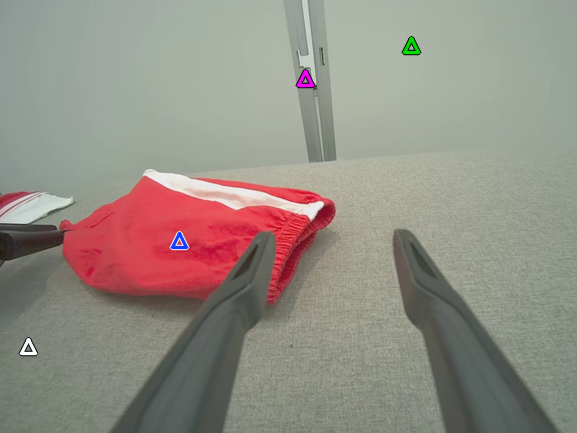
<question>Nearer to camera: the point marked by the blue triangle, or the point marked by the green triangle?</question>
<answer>The point marked by the blue triangle</answer>
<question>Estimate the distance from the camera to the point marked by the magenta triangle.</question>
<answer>0.672 m</answer>
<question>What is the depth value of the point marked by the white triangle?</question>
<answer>0.252 m</answer>
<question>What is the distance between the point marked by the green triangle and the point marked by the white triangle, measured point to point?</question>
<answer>0.749 m</answer>
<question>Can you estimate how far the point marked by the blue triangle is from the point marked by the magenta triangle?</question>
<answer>0.550 m</answer>
